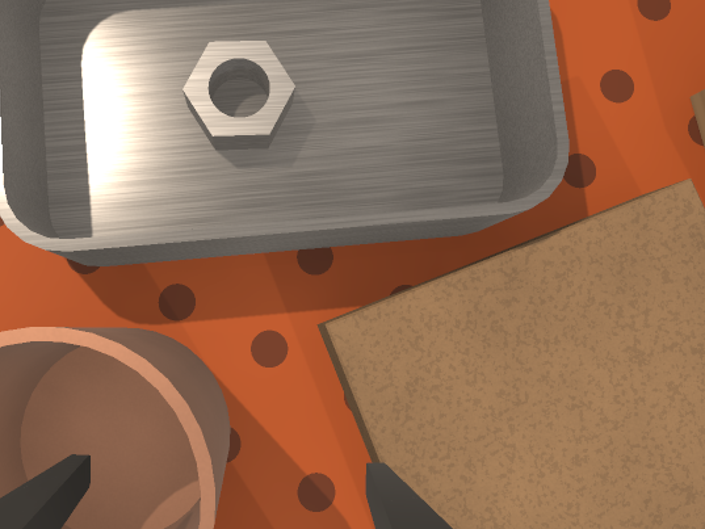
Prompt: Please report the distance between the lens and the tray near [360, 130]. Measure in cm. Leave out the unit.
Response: 23.0

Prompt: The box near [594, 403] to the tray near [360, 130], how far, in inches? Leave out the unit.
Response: 4.6

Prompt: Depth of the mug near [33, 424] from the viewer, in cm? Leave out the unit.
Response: 20.2

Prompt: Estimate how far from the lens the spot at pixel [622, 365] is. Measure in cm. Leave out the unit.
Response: 21.1

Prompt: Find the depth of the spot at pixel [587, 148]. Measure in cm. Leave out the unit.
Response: 24.6

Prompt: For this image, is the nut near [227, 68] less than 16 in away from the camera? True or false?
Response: true

